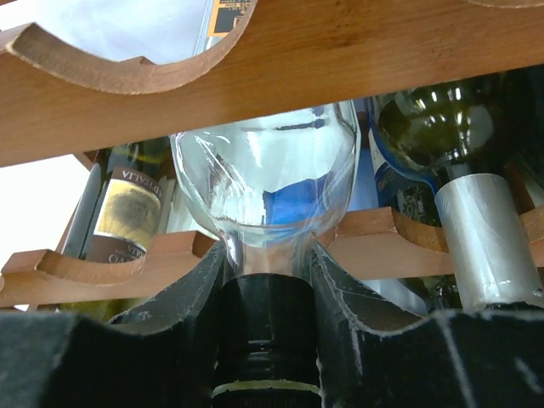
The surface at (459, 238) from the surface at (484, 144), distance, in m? About 0.043 meters
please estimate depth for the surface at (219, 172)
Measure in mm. About 142 millimeters
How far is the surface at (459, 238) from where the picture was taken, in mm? About 143 millimeters
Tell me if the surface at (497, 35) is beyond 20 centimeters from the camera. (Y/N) N
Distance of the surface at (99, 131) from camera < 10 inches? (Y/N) Y
